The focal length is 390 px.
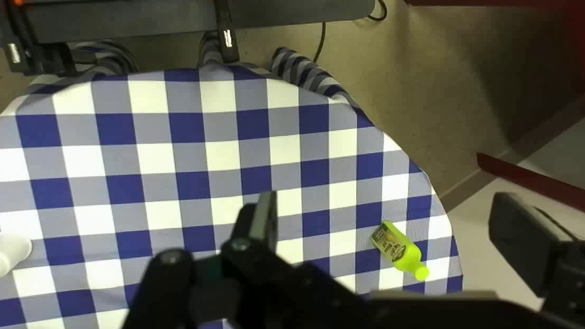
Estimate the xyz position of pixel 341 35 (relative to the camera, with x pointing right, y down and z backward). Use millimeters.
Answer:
(150, -397, -1190)

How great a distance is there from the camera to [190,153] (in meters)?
0.529

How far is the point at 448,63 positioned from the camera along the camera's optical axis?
1.287 m

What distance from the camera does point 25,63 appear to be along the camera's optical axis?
0.438m

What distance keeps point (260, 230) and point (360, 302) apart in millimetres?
48

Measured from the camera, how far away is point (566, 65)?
1388mm

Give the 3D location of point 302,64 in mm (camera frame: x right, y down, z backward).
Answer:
(24, -238, -926)

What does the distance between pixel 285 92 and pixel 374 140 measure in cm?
15.2

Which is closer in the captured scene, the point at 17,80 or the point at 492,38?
the point at 17,80

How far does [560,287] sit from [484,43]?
1.410 m

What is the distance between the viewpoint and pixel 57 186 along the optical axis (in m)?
0.509

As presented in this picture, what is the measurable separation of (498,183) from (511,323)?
1.395 meters

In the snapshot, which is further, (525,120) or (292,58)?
(525,120)

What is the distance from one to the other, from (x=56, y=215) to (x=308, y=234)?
342 millimetres

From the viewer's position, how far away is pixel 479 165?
4.640ft

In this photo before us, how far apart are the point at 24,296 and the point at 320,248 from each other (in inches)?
16.25

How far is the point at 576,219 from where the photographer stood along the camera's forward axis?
102.5 cm

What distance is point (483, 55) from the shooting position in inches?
51.37

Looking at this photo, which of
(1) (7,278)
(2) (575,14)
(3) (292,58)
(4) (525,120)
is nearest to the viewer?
(1) (7,278)

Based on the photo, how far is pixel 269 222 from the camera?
0.432 ft

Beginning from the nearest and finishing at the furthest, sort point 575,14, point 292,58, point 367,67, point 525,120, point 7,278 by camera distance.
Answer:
point 7,278 < point 575,14 < point 292,58 < point 367,67 < point 525,120

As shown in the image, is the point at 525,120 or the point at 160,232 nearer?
the point at 160,232

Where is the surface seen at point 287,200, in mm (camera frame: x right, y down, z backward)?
(-8, 53, -573)
